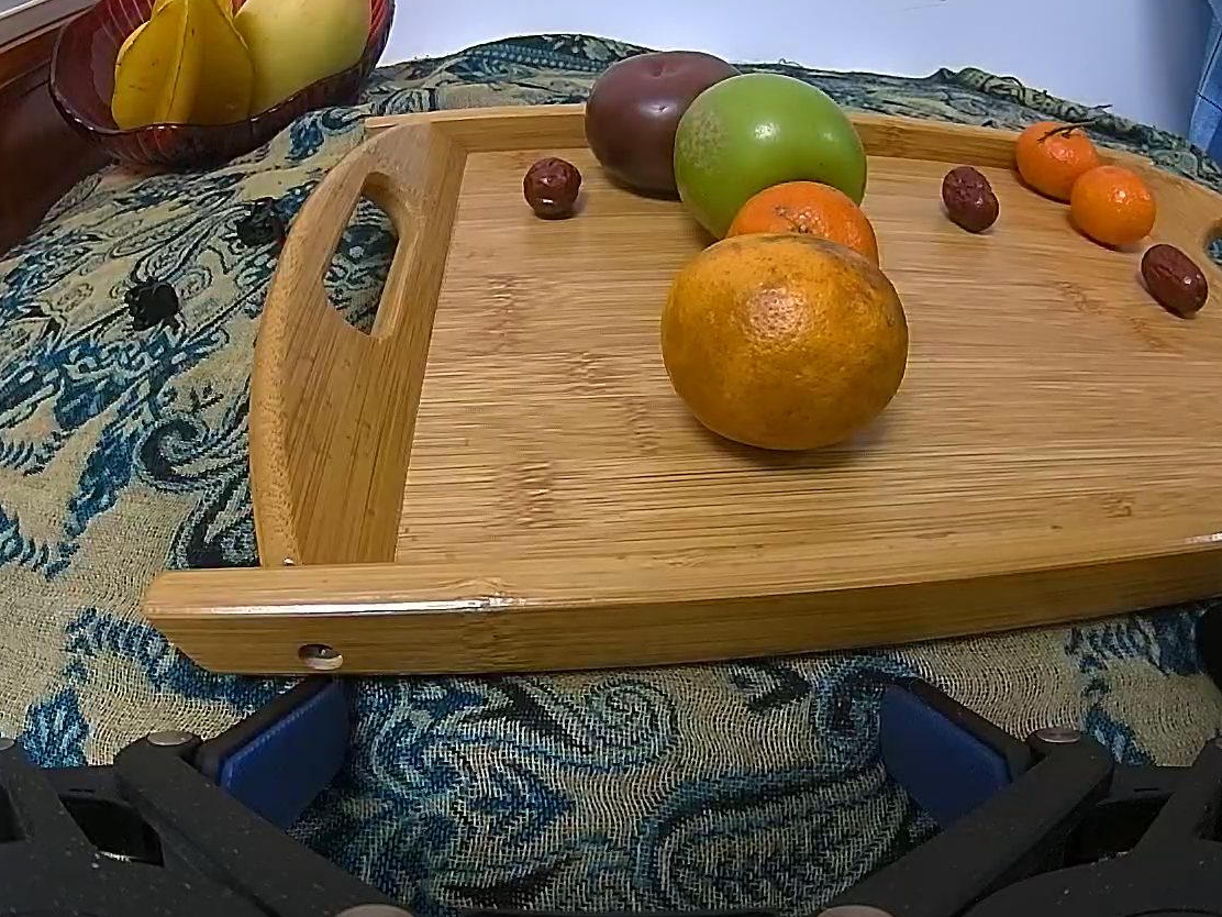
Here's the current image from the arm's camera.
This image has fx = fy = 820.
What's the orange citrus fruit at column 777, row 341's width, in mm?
50 mm.
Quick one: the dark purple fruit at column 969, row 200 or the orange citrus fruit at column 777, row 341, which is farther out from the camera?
The dark purple fruit.
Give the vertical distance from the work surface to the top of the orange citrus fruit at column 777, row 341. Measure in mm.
58 mm.
